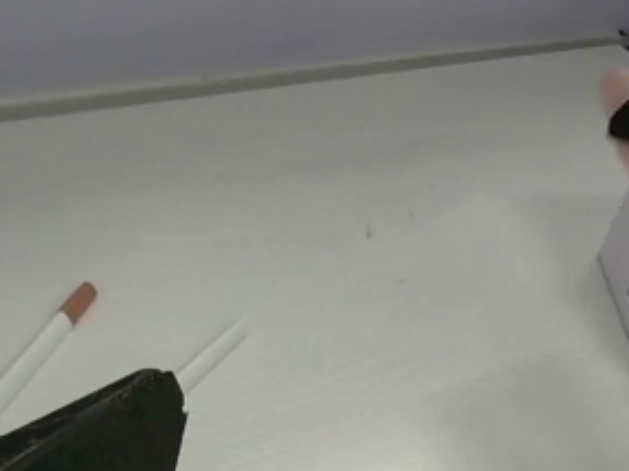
Between pixel 436,314 and pixel 181,134, the greater distance from the camera belongs to pixel 181,134.
Of pixel 136,458 and pixel 567,189, the one nearer the lens is pixel 136,458.
distance from pixel 567,189 to pixel 136,458 is roughly 67.3 centimetres
In this image, the depth of pixel 361,147 is roughly 75.1 centimetres.
Going straight from pixel 181,134 to pixel 565,141 covers 35.4 centimetres.
